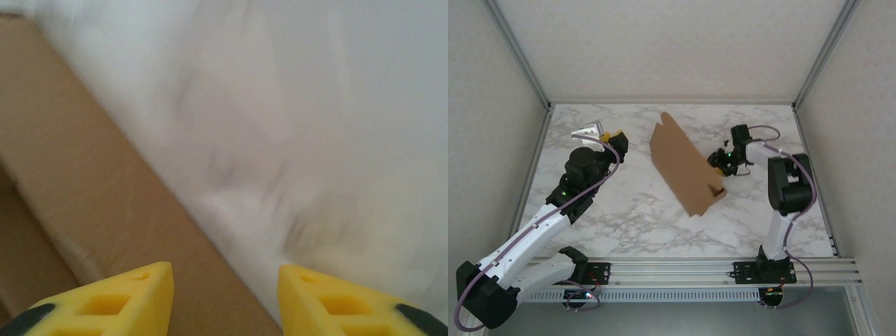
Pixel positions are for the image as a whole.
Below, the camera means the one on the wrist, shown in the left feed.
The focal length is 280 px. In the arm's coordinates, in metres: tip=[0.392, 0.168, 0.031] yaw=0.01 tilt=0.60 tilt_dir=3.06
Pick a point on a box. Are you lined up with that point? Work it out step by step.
Box: at (84, 182)
Spot straight below the gripper: (253, 247)
Error right in the image ≈ -0.064 m
Error up in the image ≈ 0.023 m
Image right, in the arm's axes = (cos(yaw), sin(yaw)) = (cos(0.01), sin(0.01)) = (1.000, 0.010)
Image up, in the arm's axes = (-sin(yaw), cos(yaw)) = (-0.010, 1.000)
Move = error right × image right + error up × image up = -0.064 × (1.000, 0.010) + 0.023 × (-0.010, 1.000) = (-0.064, 0.022) m
Target = tip + move = (0.392, 0.168) + (-0.064, 0.022) = (0.328, 0.190) m
Distance to move = √((-0.064)² + 0.022²) = 0.068 m
Lined up (within 0.02 m)? 0.068 ≥ 0.02, so no
